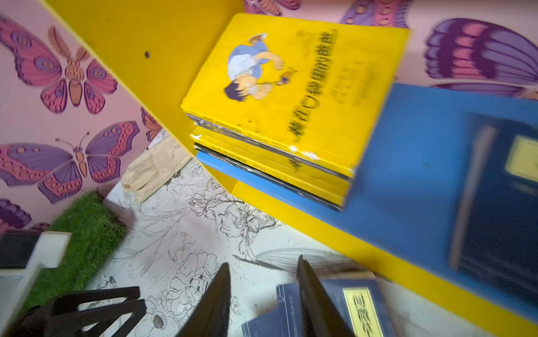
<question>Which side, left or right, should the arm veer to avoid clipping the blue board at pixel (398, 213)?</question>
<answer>left</answer>
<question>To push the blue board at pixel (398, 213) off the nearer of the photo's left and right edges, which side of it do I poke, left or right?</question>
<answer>left</answer>
